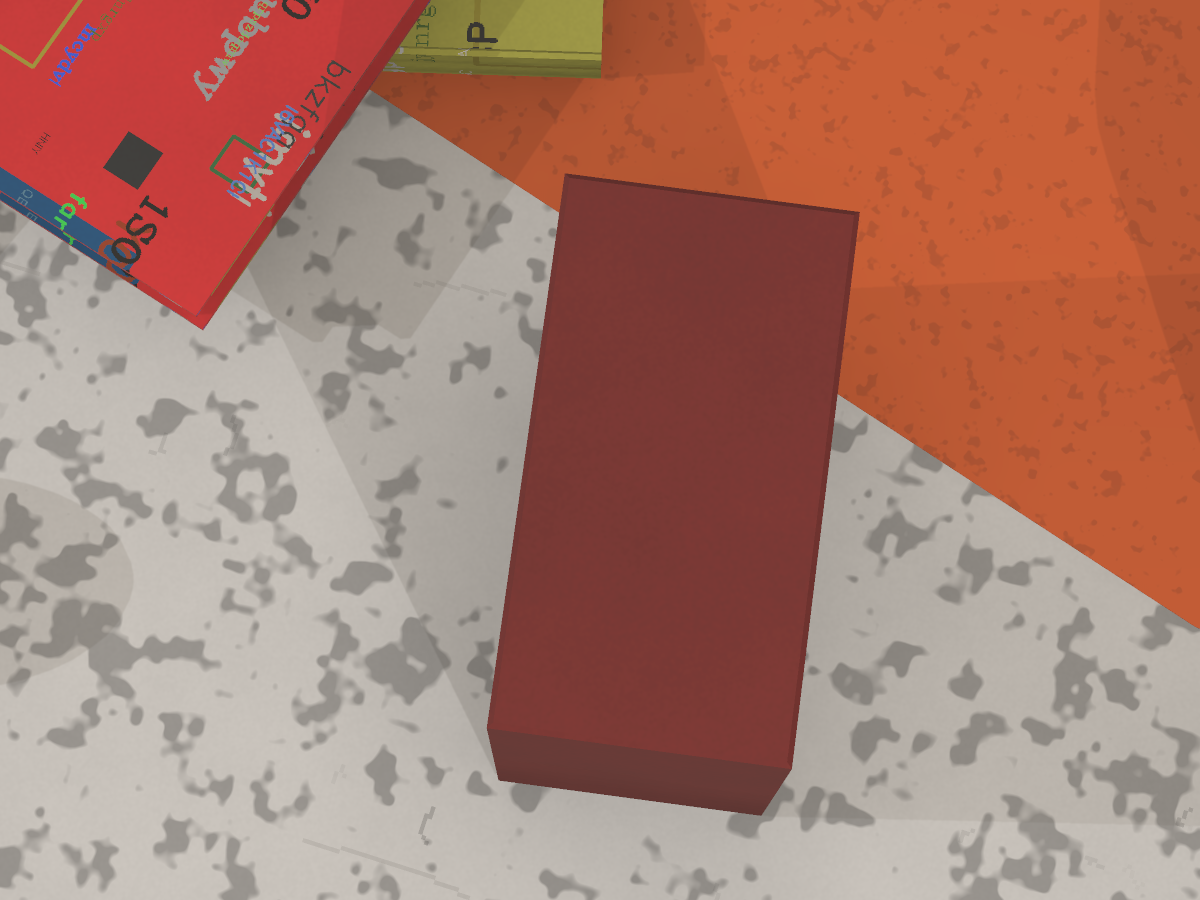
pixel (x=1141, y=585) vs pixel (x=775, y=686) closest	pixel (x=775, y=686)
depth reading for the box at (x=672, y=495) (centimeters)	44.5
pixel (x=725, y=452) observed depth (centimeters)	44.6
